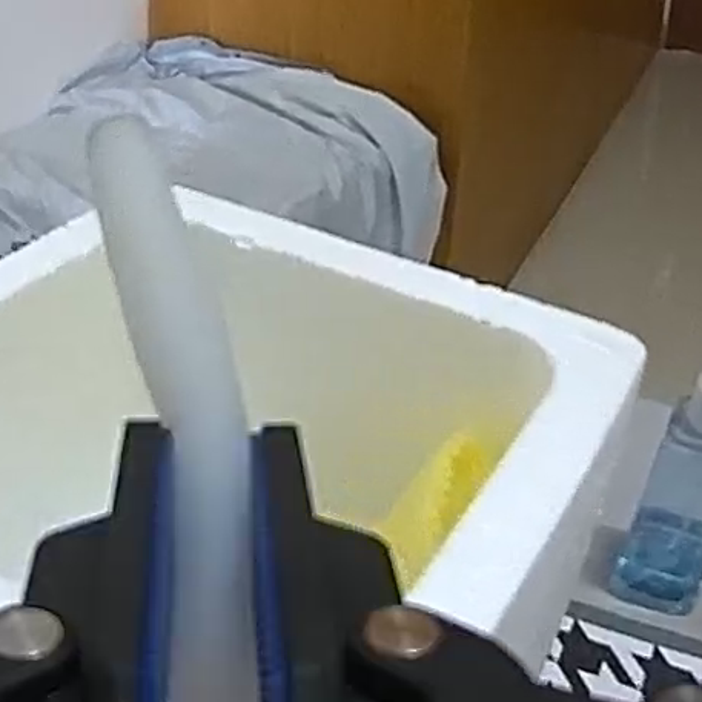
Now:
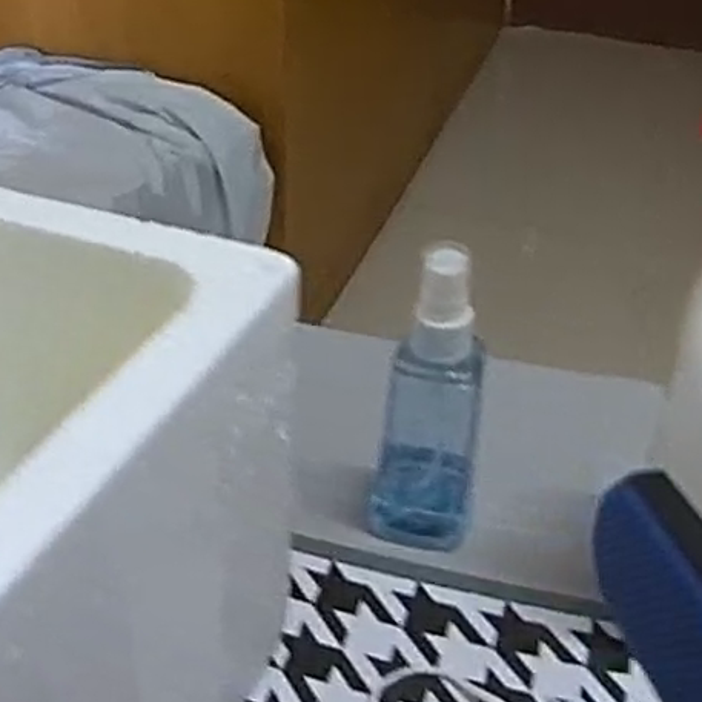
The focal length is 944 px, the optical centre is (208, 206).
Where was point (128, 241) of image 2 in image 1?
[468, 305]
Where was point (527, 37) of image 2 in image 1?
[681, 61]
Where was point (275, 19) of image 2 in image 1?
[460, 32]
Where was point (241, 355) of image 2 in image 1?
[609, 442]
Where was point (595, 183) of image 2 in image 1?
out of view
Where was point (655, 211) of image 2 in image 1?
out of view
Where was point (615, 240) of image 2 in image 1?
out of view
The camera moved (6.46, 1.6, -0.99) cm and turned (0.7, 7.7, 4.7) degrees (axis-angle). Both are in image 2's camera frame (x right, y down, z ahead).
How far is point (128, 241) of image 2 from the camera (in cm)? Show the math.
Match in image 1: (468, 305)
Lens distortion: too large to triangulate
Estimated depth ≈ 27.3 cm
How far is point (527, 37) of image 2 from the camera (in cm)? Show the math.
Match in image 1: (681, 61)
Lens distortion: too large to triangulate
Estimated depth ≈ 349.6 cm
